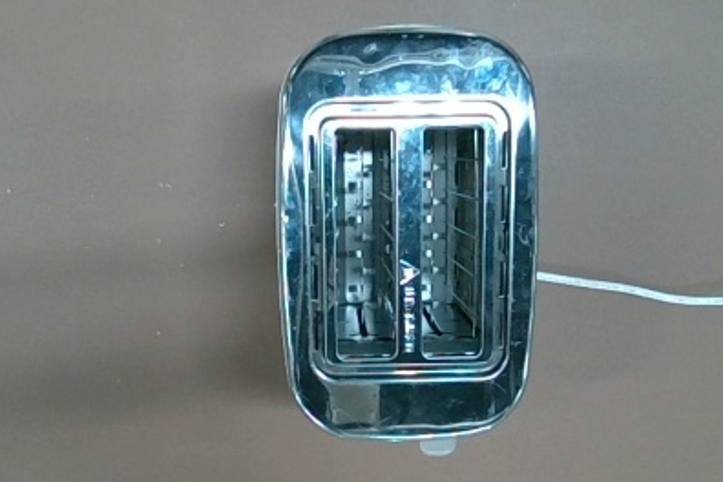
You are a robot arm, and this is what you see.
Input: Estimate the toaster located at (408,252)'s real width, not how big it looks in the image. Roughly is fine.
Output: Best guess: 15 centimetres.
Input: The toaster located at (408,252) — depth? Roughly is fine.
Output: 42 centimetres, roughly.
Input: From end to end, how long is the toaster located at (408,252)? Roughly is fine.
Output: Best guess, 25 centimetres.
